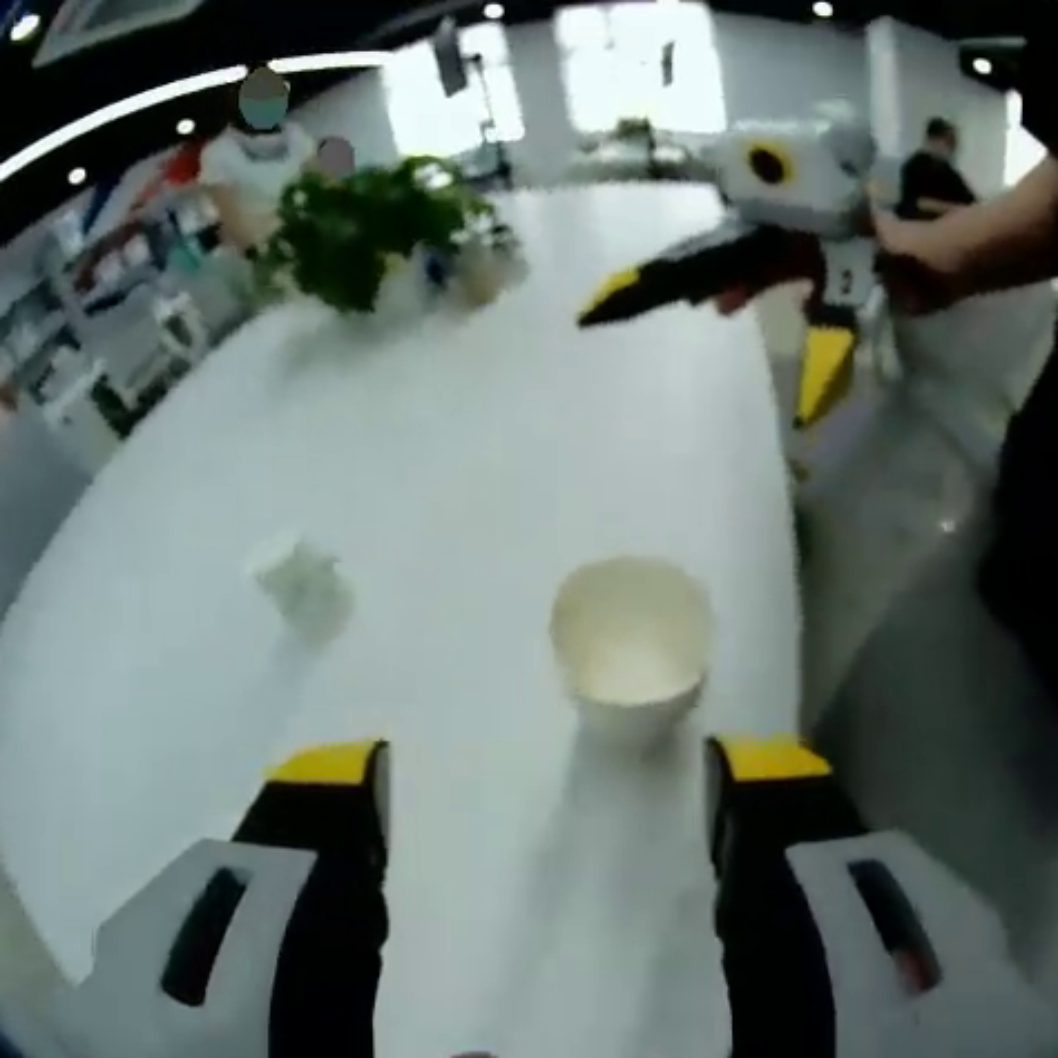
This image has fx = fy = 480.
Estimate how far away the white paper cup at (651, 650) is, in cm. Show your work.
True span ≈ 6.5 cm
Edge pixels: (556, 650), (708, 650)
Span in pixels = 708 − 556 = 152 px
Distance = focal length × true span ÷ span in pixels = 480 × 6.5 ÷ 152 = 20.5 cm
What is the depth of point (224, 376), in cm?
79.5
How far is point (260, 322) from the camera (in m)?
0.996
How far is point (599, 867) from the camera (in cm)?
21.8
